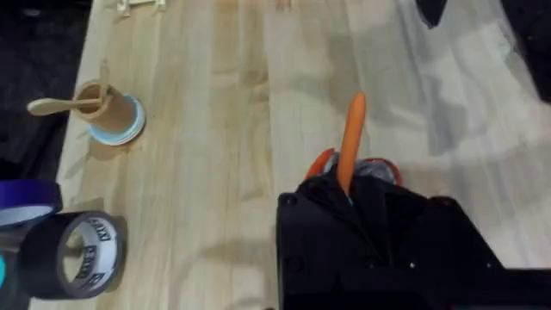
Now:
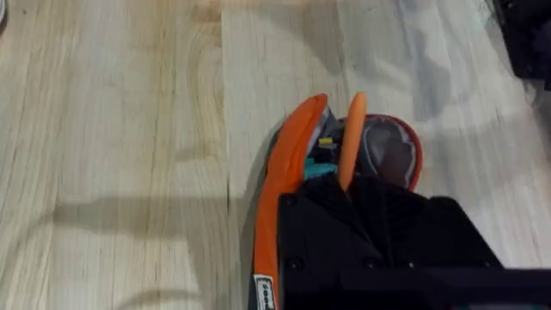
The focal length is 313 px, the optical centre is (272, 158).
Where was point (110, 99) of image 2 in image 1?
[201, 163]
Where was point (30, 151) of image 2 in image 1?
[159, 200]
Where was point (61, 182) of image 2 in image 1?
[175, 218]
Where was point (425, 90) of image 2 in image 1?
[441, 128]
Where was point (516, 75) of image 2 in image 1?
[543, 100]
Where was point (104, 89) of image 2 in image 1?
[197, 157]
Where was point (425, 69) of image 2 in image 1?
[440, 109]
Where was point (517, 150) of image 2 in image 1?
[546, 172]
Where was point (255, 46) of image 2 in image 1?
[293, 114]
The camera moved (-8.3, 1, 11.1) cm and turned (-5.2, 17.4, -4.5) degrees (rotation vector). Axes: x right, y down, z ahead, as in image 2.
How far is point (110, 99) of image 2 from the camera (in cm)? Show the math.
Match in image 1: (201, 163)
Lens distortion: small
Without the rotation = (201, 163) rotated by (5.2, -17.4, 4.5) degrees = (91, 123)
Parallax in y = 123 - 99 = 24 px
Pixels from centre = 123 - 158 = -35 px
Depth = (focal length · move down - pixels from centre · move ahead) / parallax = (313 · 1 - (-35) · 11.1) / 24 = (313 - (-388.5)) / 24 = 701.5 / 24 = 29.2 cm
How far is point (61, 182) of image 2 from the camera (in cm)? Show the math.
Match in image 1: (175, 218)
Lens distortion: small
Without the rotation = (175, 218) rotated by (5.2, -17.4, 4.5) degrees = (54, 183)
Parallax in x = 54 - 61 = -7 px, too small to triangulate
Depth ≈ 25.6 cm
